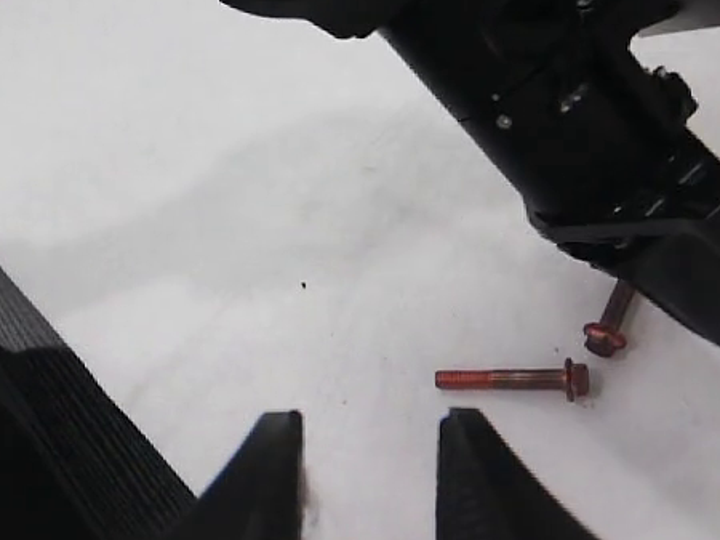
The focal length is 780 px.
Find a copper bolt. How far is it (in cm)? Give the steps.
Position in the image: (570, 380)
Edges: (436, 380), (589, 380)
Size in pixels = 589 - 436 = 153 px
True size ≈ 7.3 cm
Distance from the camera = focal length × true size / size in pixels = 780 × 7.3 / 153 = 37.2 cm
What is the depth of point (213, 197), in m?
0.49
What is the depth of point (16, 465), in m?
0.43
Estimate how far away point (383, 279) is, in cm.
43.0
